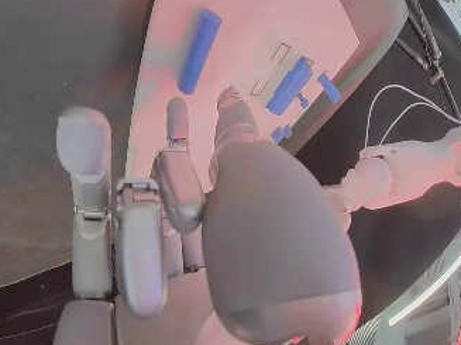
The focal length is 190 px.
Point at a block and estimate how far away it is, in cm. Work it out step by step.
Position in the image: (291, 83)
Opposite edges: (270, 111), (309, 61)
Apparent size = √((309 − 270)² + (111 − 61)²) = 63 px
Actual size ≈ 6.6 cm
Distance from the camera = focal length × actual size ÷ apparent size = 190 × 6.6 ÷ 63 = 19.9 cm
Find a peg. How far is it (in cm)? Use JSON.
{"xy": [198, 51], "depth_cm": 11.2}
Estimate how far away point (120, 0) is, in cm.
8.0
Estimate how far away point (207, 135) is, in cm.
23.3
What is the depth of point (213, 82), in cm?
16.5
